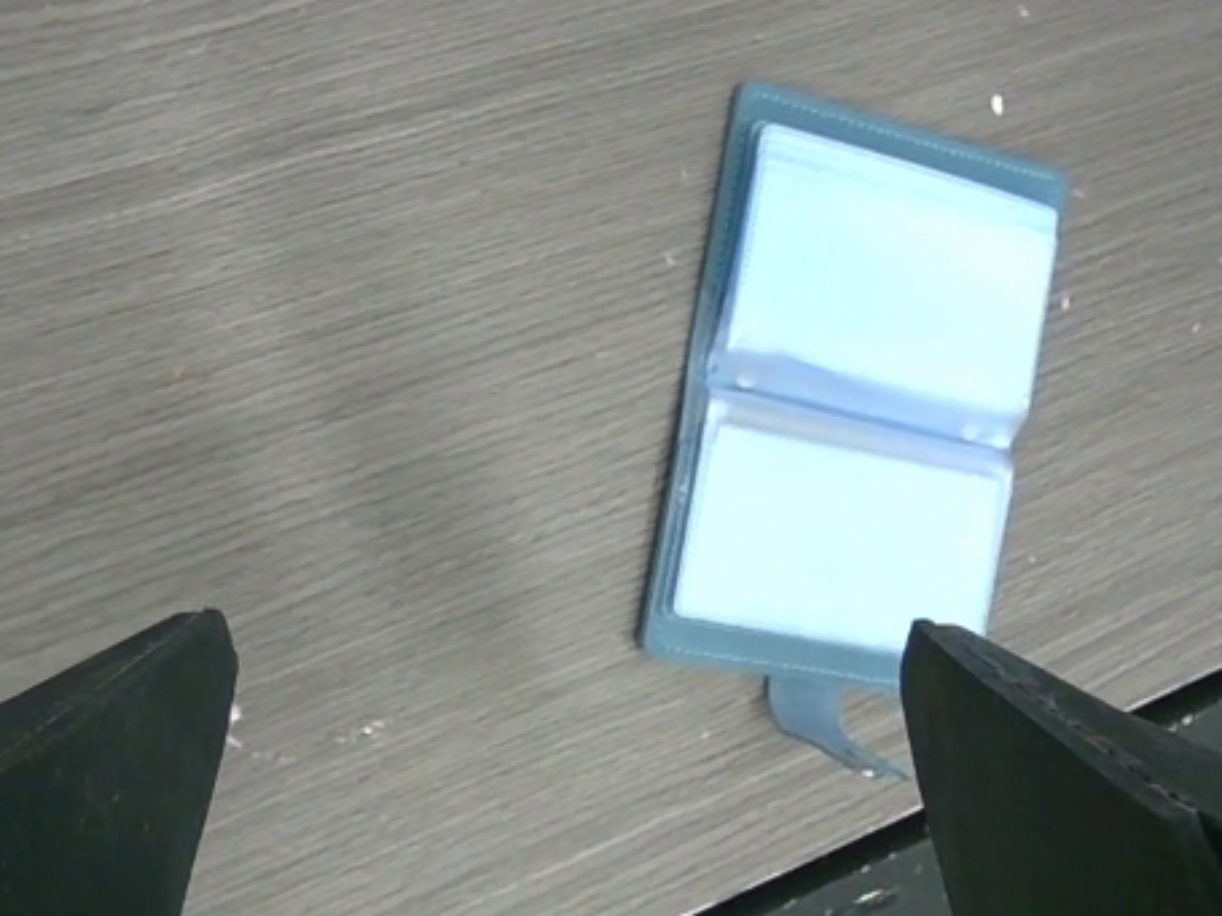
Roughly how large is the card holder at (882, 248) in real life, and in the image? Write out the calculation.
True span: about 15.8 cm
Opposite edges: (804, 679), (905, 127)
Span in the image = sqrt((905 - 804)^2 + (679 - 127)^2) = 561 px
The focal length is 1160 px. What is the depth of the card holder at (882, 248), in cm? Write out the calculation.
Depth = focal length * true span / span in the image = 1160 * 15.8 / 561 = 32.7 cm
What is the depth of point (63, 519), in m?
0.275
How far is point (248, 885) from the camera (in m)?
0.289
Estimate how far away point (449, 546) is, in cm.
30.0
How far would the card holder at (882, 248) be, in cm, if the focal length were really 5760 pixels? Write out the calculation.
Depth = focal length * true span / span in the image = 5760 * 15.8 / 561 = 162.2 cm
